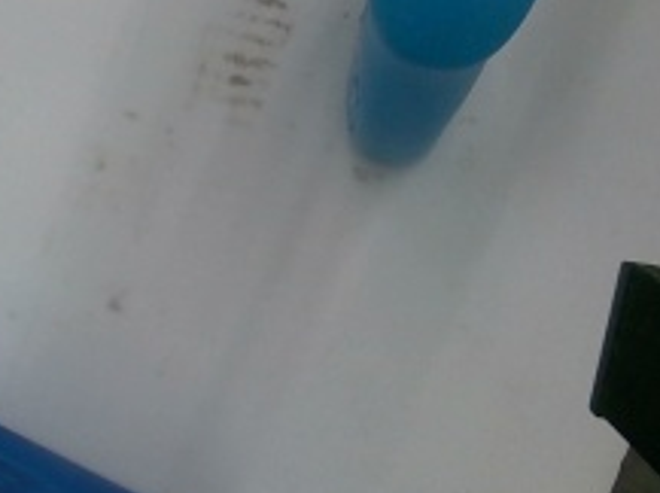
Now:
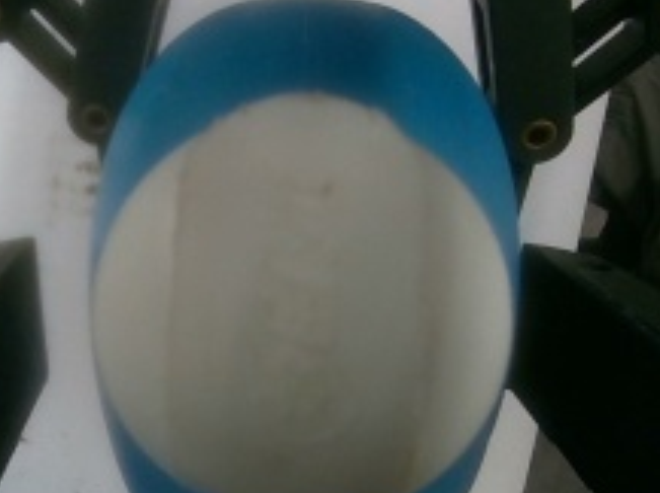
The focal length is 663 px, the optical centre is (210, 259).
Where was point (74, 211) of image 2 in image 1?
[214, 97]
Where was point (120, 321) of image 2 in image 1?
moved
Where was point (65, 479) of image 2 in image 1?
[151, 355]
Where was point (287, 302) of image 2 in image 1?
out of view
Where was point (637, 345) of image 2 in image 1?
on the gripper
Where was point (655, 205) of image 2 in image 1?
out of view
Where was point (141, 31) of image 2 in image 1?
moved
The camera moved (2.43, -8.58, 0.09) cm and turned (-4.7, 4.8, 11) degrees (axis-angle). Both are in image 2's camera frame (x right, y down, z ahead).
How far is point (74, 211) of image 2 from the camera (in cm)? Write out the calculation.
Match in image 1: (214, 97)
Lens distortion: small
Corrected for the turn = (214, 97) rotated by (4.7, -4.8, -11) degrees = (121, 45)
Shift in y = 45 - 211 = -166 px
Pixels from centre = 45 - 259 = -214 px
Depth = (focal length * move down - pixels from centre * move ahead) / shift = (663 * (-8.58) - (-214) * 0.09) / (-166) = (-5688.54 - (-19.26)) / (-166) = -5669.28 / (-166) = 34.2 cm
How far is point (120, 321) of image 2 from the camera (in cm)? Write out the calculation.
Match in image 1: it moved, so can't triangulate
Depth: about 7.5 cm
